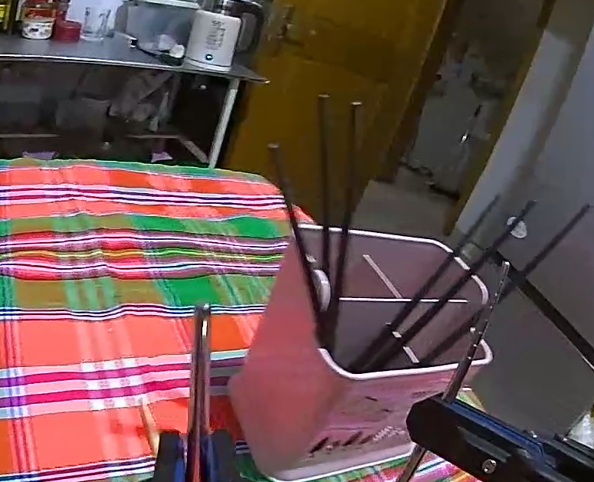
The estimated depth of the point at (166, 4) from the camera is 1324 mm.
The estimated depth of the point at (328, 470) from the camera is 301 mm.
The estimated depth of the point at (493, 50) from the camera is 3277 mm.
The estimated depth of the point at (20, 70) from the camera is 1259 mm.
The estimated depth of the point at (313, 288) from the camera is 236 mm.
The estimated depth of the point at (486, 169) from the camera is 2943 mm.
